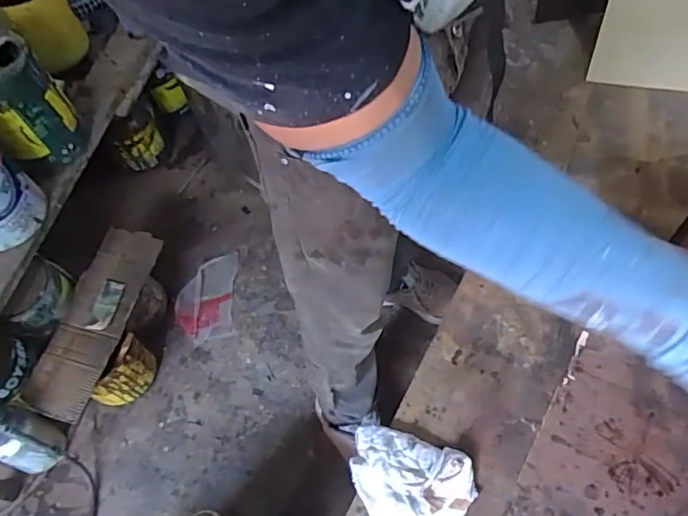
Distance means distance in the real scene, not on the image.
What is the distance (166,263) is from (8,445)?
0.520 metres

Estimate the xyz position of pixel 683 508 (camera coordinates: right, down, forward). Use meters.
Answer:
(0.423, 0.312, 0.625)

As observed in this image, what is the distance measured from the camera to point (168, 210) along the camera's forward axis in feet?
4.857

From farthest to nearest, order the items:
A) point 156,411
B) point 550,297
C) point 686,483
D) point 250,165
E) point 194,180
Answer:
point 194,180, point 250,165, point 156,411, point 686,483, point 550,297

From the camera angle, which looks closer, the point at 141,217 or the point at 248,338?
the point at 248,338

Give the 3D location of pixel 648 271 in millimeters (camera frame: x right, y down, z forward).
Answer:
(169, 9, 294)

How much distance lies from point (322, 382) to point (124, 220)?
2.559 feet

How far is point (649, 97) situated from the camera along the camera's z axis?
1.540 meters

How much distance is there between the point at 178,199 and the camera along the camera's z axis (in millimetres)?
1508

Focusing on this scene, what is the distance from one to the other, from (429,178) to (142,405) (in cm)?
110.5

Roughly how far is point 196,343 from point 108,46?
0.724m

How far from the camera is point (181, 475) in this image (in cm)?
115.1

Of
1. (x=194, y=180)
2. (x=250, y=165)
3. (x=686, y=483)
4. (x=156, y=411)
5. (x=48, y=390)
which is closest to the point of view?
(x=686, y=483)

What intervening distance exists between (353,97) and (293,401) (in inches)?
39.82

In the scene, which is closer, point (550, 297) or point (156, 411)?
point (550, 297)

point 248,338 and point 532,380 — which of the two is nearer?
point 532,380

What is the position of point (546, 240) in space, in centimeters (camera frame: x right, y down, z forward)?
(11.9, -0.9, 31.6)

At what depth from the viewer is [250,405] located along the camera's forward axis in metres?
1.209

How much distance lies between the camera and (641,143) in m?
1.479

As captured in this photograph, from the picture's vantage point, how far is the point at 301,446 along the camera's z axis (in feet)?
3.713

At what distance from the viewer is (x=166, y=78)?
159.0 cm

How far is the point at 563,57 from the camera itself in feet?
5.357

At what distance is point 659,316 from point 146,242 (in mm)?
1133
